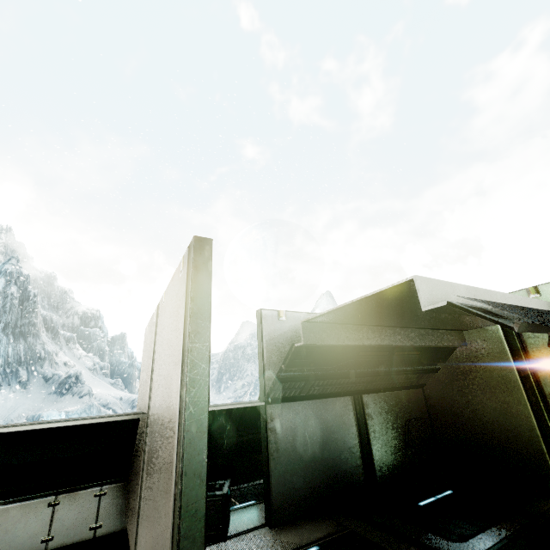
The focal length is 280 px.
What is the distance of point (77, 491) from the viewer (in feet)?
12.7

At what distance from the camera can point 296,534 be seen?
310 cm

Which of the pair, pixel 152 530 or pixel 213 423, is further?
pixel 213 423

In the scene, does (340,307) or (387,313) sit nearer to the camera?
(340,307)

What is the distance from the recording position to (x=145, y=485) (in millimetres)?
2652

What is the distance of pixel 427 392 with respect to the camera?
5273 millimetres

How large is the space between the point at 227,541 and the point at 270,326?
2.52 metres

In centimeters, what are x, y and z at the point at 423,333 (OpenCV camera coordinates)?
(232, 91, 430)

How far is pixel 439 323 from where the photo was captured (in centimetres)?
395

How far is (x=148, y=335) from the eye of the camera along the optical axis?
14.3ft

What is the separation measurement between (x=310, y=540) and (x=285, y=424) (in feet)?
3.86

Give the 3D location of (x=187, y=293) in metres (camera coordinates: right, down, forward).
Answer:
(-0.65, 0.14, 2.05)

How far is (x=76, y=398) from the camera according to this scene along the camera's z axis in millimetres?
22984

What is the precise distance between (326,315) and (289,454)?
2.09 m

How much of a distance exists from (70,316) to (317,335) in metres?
49.8

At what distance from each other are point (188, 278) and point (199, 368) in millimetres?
678

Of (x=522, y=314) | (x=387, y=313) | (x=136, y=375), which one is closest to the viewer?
(x=522, y=314)

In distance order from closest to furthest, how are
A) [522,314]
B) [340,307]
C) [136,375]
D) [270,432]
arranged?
[522,314], [340,307], [270,432], [136,375]

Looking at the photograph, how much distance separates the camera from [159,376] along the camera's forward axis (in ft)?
9.06

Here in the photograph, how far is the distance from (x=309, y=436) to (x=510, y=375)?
3210mm

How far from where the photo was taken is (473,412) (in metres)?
4.57

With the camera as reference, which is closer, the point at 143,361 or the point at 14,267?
the point at 143,361

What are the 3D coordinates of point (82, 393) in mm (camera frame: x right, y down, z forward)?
(-16355, 10017, 23312)
